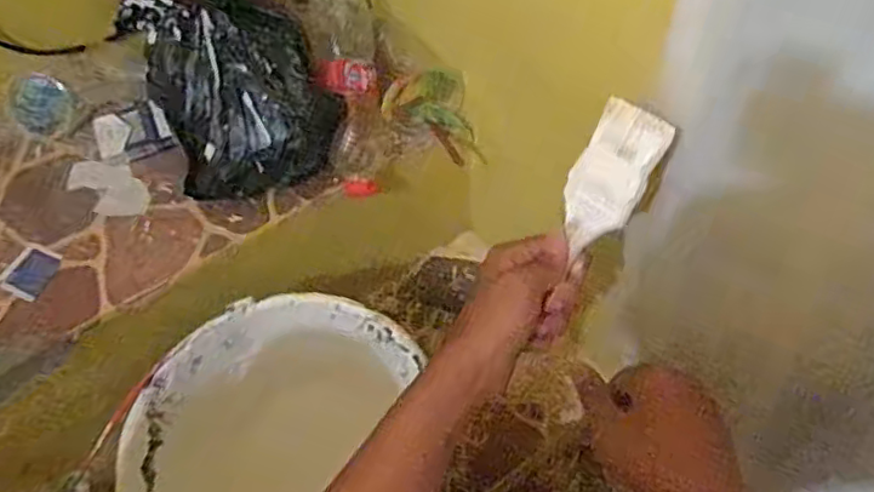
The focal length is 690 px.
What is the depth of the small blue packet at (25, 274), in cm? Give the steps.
Endpoints: (46, 250), (12, 294)
Real span ≈ 5.4 cm
Apparent span = √((46 - 12)² + (294 - 250)²) = 56 px
Depth = focal length × real span / apparent span = 690 × 5.4 / 56 = 66.5 cm
